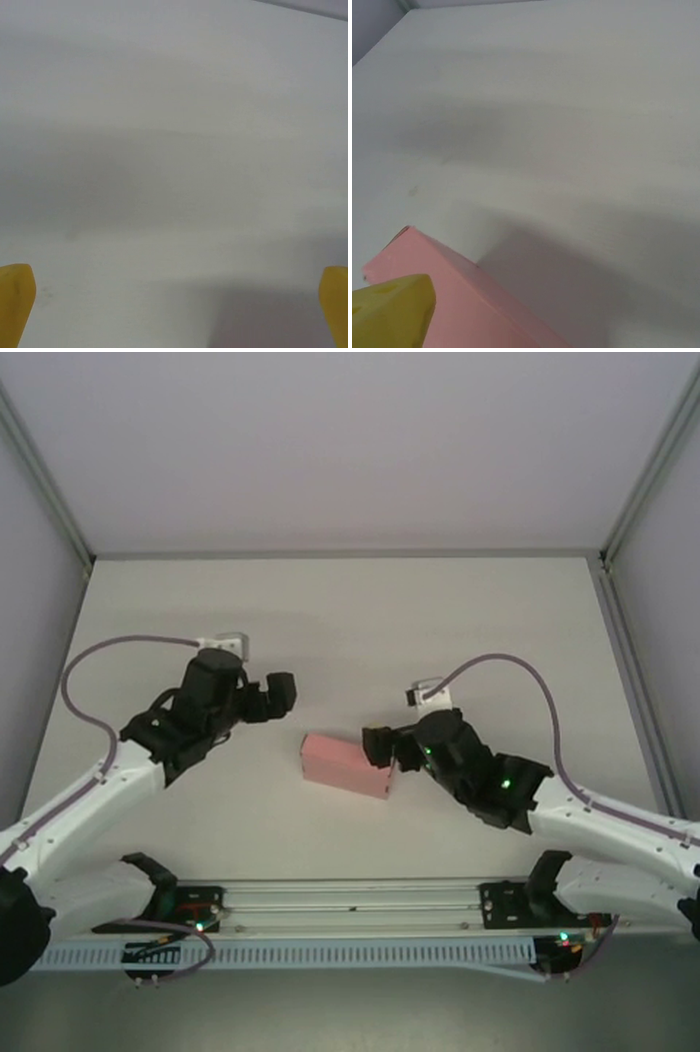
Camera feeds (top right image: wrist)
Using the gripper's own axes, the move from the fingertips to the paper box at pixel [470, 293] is 0.060 metres to the left, 0.065 metres down and 0.051 metres forward.
